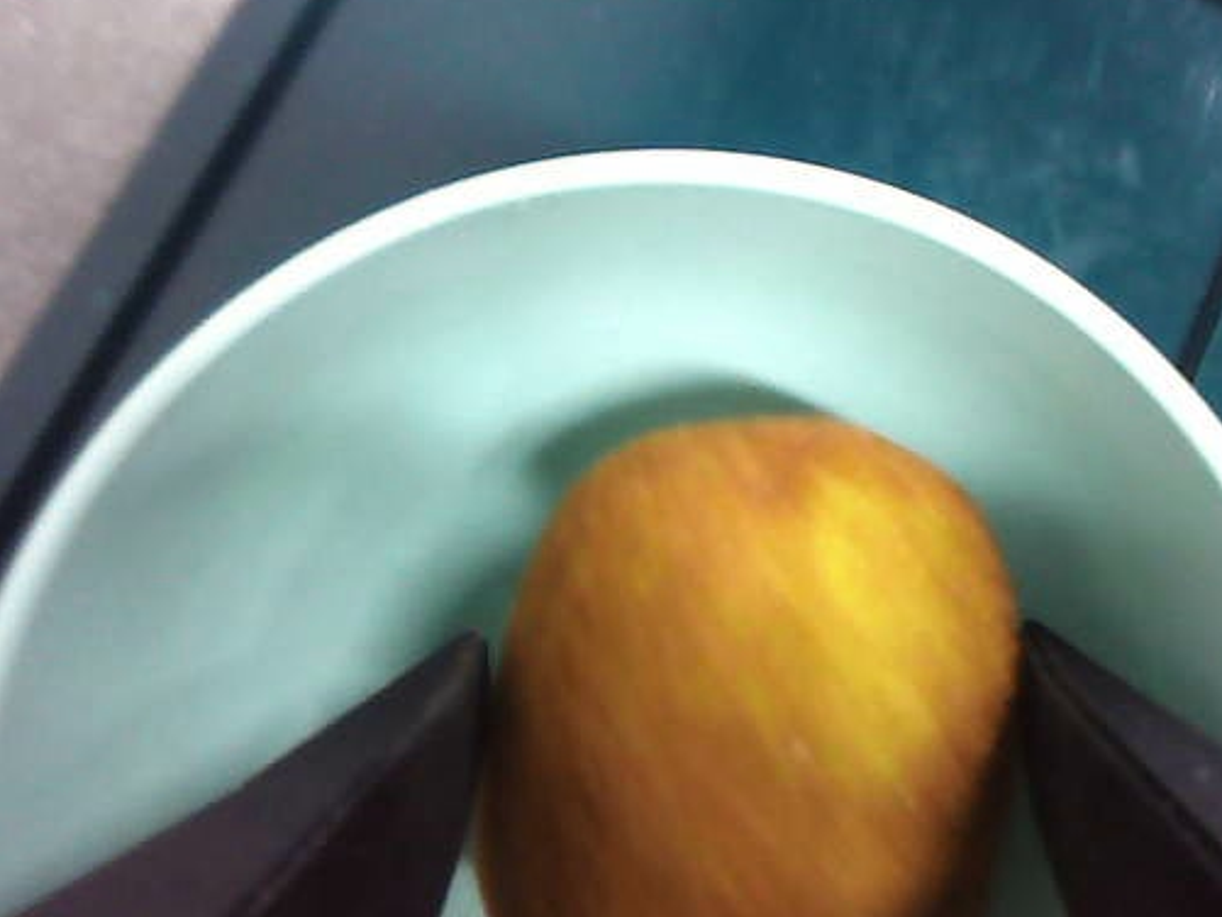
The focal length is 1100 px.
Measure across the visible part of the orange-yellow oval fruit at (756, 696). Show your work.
True span ≈ 5.3 cm
Edge pixels: (496, 696), (1013, 696)
Span in the image = 1013 - 496 = 517 px
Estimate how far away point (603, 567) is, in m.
0.11
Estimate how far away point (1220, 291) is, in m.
0.17
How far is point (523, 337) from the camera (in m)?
0.13
